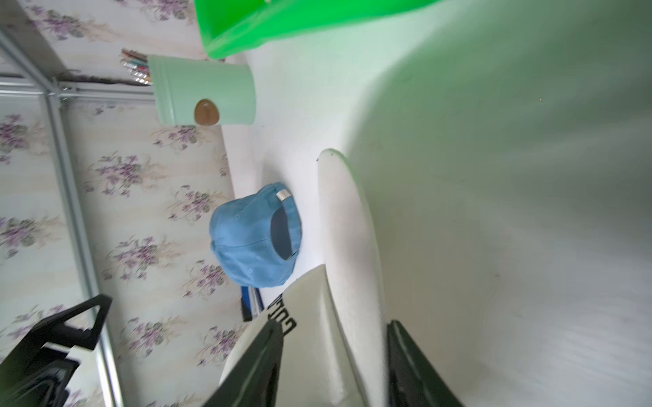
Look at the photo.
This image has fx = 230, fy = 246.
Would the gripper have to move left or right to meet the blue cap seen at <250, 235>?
left
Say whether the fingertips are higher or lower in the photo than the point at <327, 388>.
higher
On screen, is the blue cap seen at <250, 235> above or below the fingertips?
above
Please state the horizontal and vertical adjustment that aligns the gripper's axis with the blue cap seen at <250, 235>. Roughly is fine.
12 centimeters to the left, 10 centimeters down
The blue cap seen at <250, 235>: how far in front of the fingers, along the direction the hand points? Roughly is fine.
around 21 centimeters
